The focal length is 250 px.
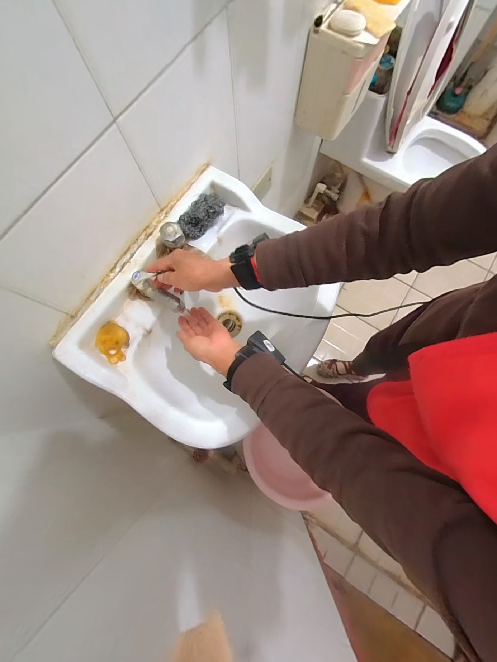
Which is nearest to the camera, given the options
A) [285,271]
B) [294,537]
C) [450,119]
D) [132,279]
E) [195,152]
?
[285,271]

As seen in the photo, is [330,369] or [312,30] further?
[330,369]

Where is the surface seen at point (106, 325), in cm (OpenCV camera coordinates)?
(-25.7, -0.9, 45.5)

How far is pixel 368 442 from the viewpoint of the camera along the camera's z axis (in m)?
0.251

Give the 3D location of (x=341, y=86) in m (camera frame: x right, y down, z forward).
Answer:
(0.235, -0.616, 0.633)

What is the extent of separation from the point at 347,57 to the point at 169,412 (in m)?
0.854

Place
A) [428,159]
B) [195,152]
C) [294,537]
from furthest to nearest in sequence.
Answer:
[428,159], [294,537], [195,152]

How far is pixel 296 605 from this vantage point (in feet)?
1.684

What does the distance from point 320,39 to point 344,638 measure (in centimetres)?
127.0

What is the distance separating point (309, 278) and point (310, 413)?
169 millimetres

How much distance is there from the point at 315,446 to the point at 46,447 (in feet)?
1.742

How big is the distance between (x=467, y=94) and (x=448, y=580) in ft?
7.663

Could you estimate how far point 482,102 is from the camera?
145.8cm

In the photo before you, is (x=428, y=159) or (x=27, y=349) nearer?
(x=27, y=349)

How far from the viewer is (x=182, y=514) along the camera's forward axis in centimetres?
58.4

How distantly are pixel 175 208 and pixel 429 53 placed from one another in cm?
90.6

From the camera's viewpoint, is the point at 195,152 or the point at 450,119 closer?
the point at 195,152

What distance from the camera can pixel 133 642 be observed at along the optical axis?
30.0cm

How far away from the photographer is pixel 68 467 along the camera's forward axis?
0.489 m

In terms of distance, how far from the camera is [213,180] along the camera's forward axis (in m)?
0.508

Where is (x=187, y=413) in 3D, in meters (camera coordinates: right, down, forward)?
(-0.108, 0.145, 0.444)

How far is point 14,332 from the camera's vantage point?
2.007 feet

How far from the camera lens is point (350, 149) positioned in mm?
1026
